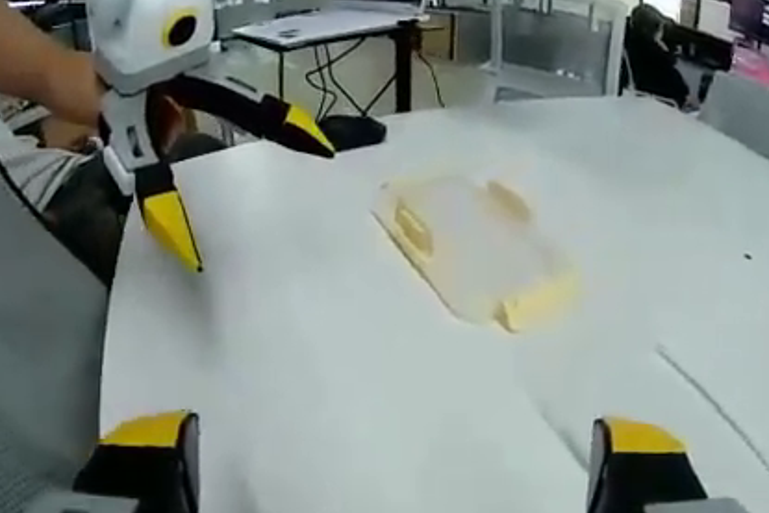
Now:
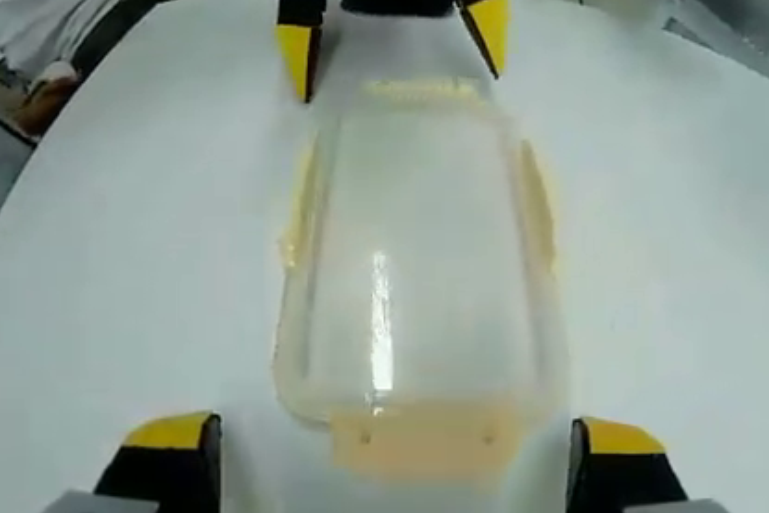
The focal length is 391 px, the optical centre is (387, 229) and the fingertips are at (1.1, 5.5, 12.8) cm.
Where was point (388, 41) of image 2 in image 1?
[370, 161]
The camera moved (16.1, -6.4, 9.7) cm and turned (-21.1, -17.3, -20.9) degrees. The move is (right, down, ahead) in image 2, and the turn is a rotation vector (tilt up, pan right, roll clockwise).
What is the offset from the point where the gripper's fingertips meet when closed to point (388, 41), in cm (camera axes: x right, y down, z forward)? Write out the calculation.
In image 1: (370, 161)
Lens distortion: large, but it mostly cancels out here
Without the rotation = (370, 161) rotated by (21.1, 17.3, 20.9) degrees = (557, 12)
Disparity in x = 557 − 388 = 169 px
Pixels from centre = 557 − 387 = 170 px
Depth = (focal length × move right − pixels from centre × move ahead) / disparity = (391 × 16.1 − 170 × 9.7) / 169 = (6295.1 − 1649) / 169 = 4646.1 / 169 = 27.5 cm
Right of the camera ≈ 0.0 cm
Down from the camera ≈ -14.5 cm
From the fingertips = (right, down, depth) − fingertips = (0.0, -14.5, 27.5) − (1.1, 5.5, 12.8) = (-1.1, -20.0, 14.7) cm
Would closing now pinch that exact spot? no
